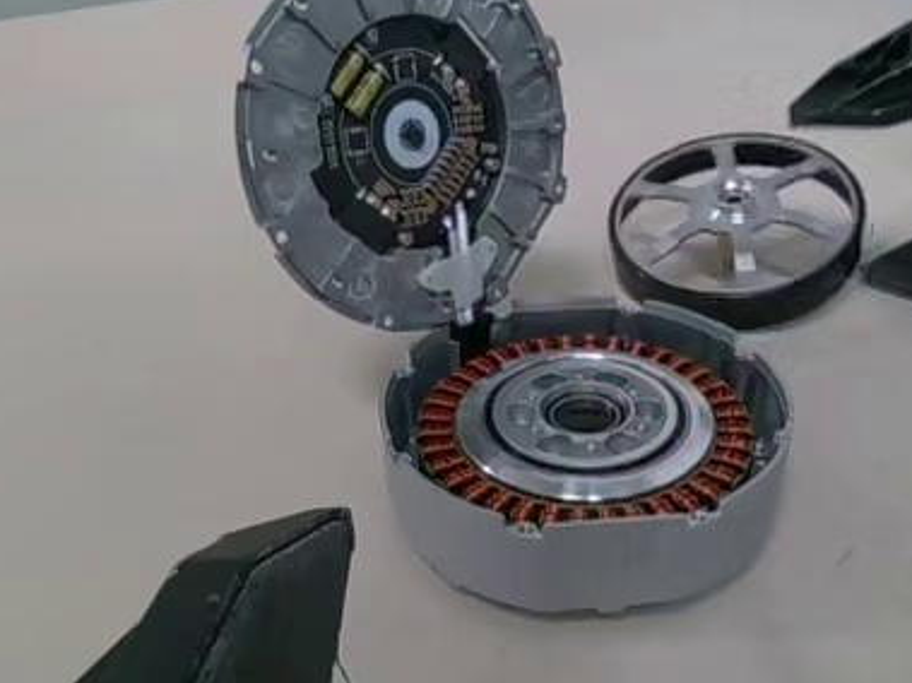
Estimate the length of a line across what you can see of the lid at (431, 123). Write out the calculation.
Actual span ~ 7.3 cm
Edges: (237, 123), (564, 123)
Span in pixels = 564 - 237 = 327 px
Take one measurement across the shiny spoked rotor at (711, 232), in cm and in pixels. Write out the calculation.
Actual span ~ 7.4 cm
Edges: (610, 232), (862, 232)
Span in pixels = 862 - 610 = 252 px
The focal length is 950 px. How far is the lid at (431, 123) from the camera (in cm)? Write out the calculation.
Depth = focal length * actual span / span in pixels = 950 * 7.3 / 327 = 21.2 cm
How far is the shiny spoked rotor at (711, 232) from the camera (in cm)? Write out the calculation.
Depth = focal length * actual span / span in pixels = 950 * 7.4 / 252 = 27.9 cm
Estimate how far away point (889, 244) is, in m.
0.313
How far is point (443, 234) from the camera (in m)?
0.214
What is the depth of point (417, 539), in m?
0.191
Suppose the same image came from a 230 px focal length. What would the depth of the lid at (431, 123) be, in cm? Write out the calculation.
Depth = focal length * actual span / span in pixels = 230 * 7.3 / 327 = 5.1 cm
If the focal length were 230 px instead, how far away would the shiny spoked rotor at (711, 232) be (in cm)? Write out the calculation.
Depth = focal length * actual span / span in pixels = 230 * 7.4 / 252 = 6.8 cm
